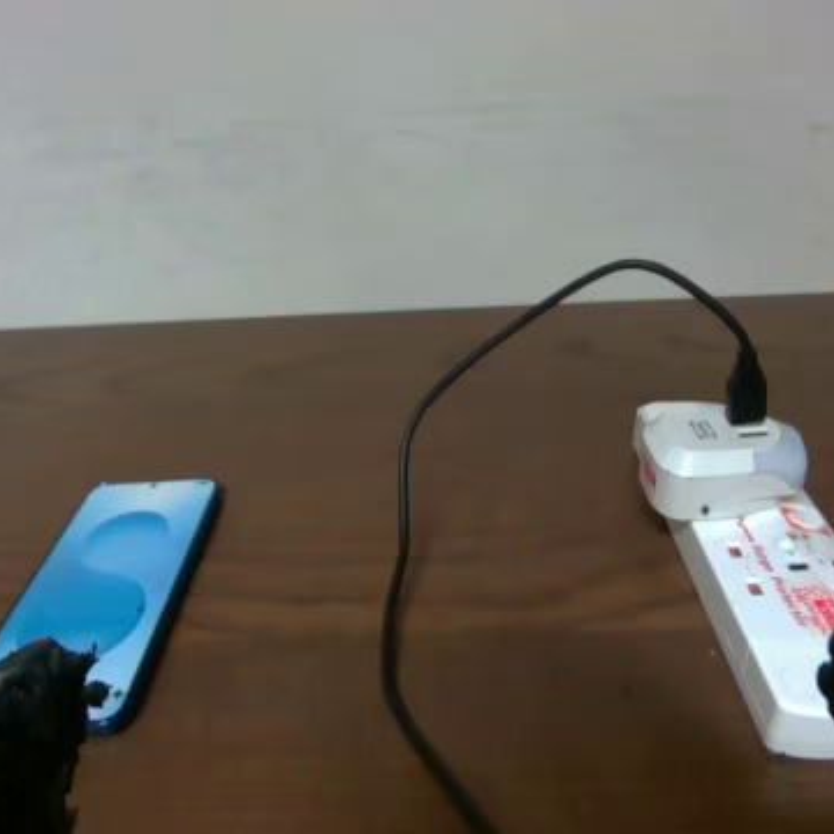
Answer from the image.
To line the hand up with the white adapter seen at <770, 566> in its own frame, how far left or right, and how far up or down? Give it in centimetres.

right: 14.3 cm, then down: 11.8 cm

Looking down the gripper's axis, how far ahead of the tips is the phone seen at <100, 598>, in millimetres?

194 mm

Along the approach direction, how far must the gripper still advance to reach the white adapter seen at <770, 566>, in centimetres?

18.9 cm

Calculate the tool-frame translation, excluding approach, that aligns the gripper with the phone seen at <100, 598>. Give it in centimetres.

left: 14.5 cm, then down: 14.1 cm

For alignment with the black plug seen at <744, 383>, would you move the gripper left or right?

right

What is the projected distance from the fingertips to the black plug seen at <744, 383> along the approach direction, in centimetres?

24.6 cm

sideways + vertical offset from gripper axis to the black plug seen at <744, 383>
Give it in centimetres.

right: 14.3 cm, then down: 5.8 cm

